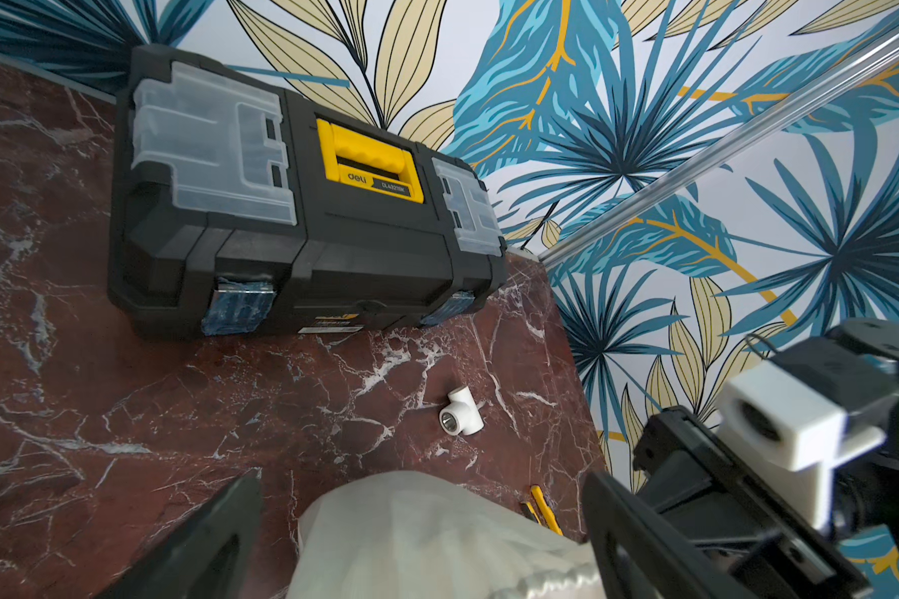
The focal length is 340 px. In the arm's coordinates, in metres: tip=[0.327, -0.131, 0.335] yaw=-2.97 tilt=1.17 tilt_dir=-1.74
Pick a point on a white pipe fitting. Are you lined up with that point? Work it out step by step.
White pipe fitting: at (459, 417)
Where the gripper would land if it went straight down: (200, 518)
Error right in the image ≈ 0.286 m
Error up in the image ≈ 0.119 m
Image right, in the arm's axes = (cos(yaw), sin(yaw)) = (cos(-2.97), sin(-2.97)) = (-0.985, -0.171)
Image up, in the arm's axes = (-sin(yaw), cos(yaw)) = (0.171, -0.985)
Move = error right × image right + error up × image up = 0.286 × (-0.985, -0.171) + 0.119 × (0.171, -0.985) = (-0.261, -0.166) m
Target = tip + move = (0.327, -0.131) + (-0.261, -0.166) = (0.066, -0.297) m
Distance to move = √((-0.261)² + (-0.166)²) = 0.309 m
Lined up (within 0.02 m)? 0.309 ≥ 0.02, so no
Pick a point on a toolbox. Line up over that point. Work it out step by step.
Toolbox: at (291, 222)
Where the gripper would land if it went straight down: (200, 518)
Error right in the image ≈ -0.026 m (measured parallel to the ground, though from here the point appears right of the landing spot)
Error up in the image ≈ 0.184 m
Image right, in the arm's axes = (cos(yaw), sin(yaw)) = (cos(-2.97), sin(-2.97)) = (-0.985, -0.171)
Image up, in the arm's axes = (-sin(yaw), cos(yaw)) = (0.171, -0.985)
Move = error right × image right + error up × image up = -0.026 × (-0.985, -0.171) + 0.184 × (0.171, -0.985) = (0.057, -0.177) m
Target = tip + move = (0.327, -0.131) + (0.057, -0.177) = (0.384, -0.308) m
Distance to move = √(0.057² + (-0.177)²) = 0.186 m
Already lined up (within 0.02 m)? 0.186 ≥ 0.02, so no
